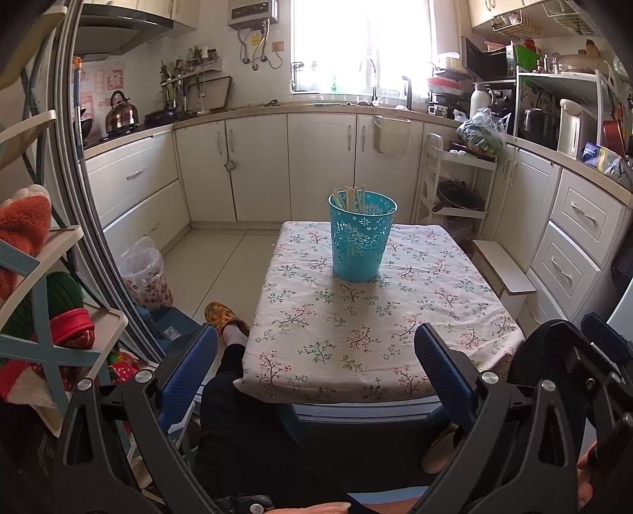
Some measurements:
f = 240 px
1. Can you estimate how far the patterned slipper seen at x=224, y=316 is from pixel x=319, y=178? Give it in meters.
My estimate is 0.929 m.
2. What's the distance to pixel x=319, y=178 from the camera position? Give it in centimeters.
The depth is 135.4 cm.
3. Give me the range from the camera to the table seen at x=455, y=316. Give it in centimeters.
40.3 cm from the camera.
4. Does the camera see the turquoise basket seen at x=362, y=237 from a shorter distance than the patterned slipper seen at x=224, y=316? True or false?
true
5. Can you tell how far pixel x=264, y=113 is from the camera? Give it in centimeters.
Close to 115.6 cm.
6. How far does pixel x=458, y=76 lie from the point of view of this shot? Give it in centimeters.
Depth: 108.5 cm.
